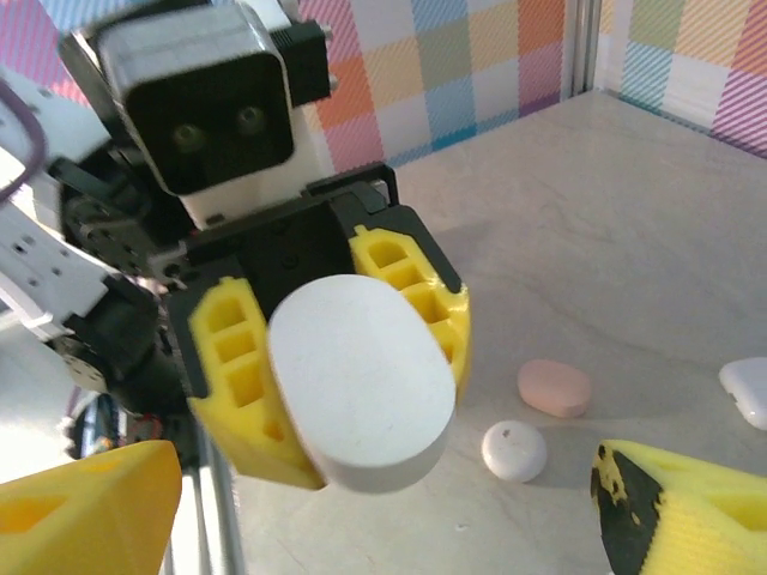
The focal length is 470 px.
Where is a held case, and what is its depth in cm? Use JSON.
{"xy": [361, 377], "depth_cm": 11.4}
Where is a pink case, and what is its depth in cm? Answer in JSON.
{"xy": [554, 387], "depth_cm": 39.1}
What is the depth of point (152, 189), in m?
0.256
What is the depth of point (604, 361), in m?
0.426
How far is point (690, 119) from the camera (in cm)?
67.0
